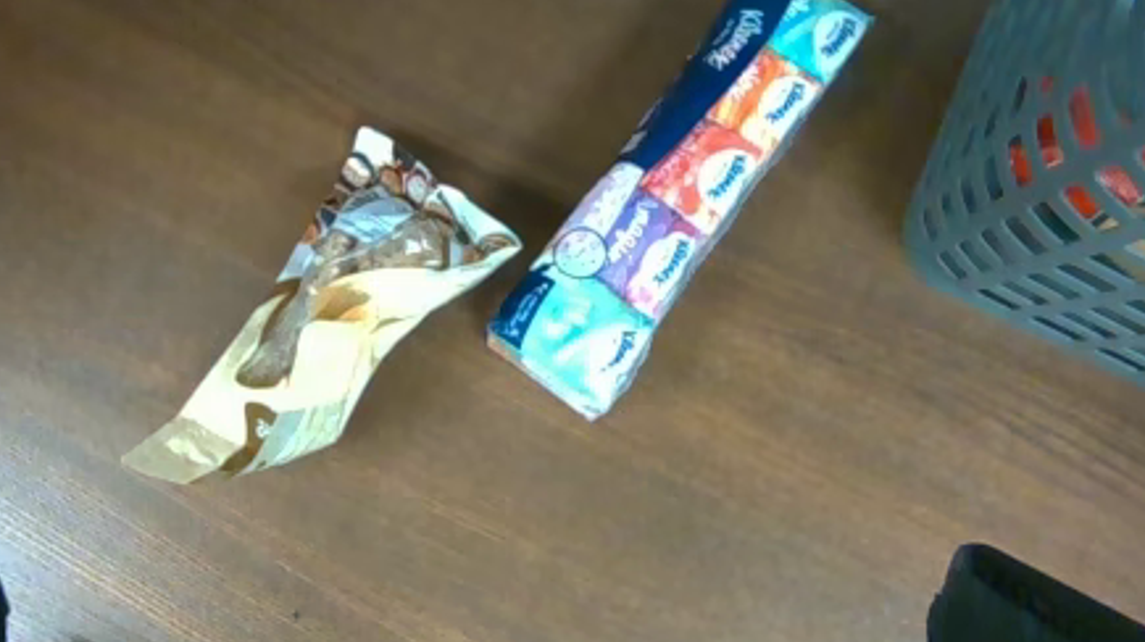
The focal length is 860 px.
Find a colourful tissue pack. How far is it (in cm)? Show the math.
Position in the image: (577, 319)
Opposite edges: (624, 147), (733, 220)
Apparent size = √((733 − 624)² + (220 − 147)²) = 131 px
Actual size ≈ 6.8 cm
Distance = focal length × actual size / apparent size = 860 × 6.8 / 131 = 44.6 cm
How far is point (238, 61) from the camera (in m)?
0.508
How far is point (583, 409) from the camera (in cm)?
42.9
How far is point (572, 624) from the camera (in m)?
0.447
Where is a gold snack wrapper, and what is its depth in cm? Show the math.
Position in the image: (404, 246)
Opposite edges: (225, 472), (443, 185)
Apparent size = √((443 − 225)² + (472 − 185)²) = 360 px
Actual size ≈ 17.9 cm
Distance = focal length × actual size / apparent size = 860 × 17.9 / 360 = 42.8 cm
